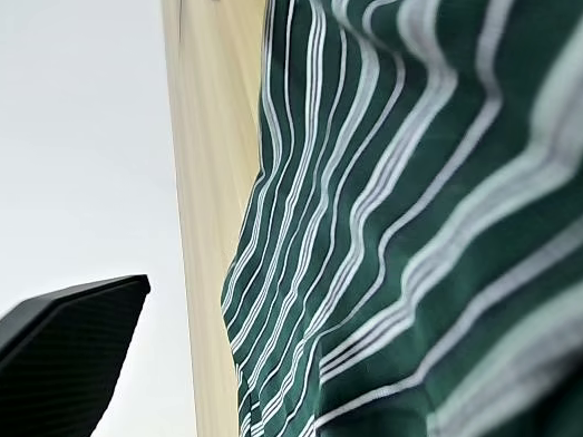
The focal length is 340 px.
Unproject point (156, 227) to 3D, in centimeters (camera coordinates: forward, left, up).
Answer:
(74.9, 29.6, -2.2)

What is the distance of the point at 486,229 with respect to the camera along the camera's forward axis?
0.292 ft

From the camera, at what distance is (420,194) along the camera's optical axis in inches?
4.50

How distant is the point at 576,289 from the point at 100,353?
0.101 meters

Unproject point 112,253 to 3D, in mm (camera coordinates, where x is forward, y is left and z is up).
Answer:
(702, 371, -74)

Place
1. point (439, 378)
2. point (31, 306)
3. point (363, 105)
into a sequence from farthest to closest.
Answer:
point (363, 105) → point (439, 378) → point (31, 306)

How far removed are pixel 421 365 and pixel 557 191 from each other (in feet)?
0.214

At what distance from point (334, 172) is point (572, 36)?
0.101m

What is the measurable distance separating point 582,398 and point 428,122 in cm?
8.5

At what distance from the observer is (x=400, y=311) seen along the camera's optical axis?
118mm

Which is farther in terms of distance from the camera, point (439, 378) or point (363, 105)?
point (363, 105)

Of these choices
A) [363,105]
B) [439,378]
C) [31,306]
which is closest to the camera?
[31,306]

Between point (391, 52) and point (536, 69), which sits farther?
point (391, 52)

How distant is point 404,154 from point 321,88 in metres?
0.069

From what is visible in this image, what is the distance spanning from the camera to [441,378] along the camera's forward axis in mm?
100

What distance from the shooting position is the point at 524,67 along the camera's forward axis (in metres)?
0.081

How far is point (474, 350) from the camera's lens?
9.2cm

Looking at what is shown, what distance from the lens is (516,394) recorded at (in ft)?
0.261

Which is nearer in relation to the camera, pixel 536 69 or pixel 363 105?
pixel 536 69

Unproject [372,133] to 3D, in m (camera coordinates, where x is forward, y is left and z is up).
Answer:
(0.141, -0.033, 0.034)

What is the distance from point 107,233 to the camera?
0.719 m

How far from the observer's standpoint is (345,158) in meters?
0.158
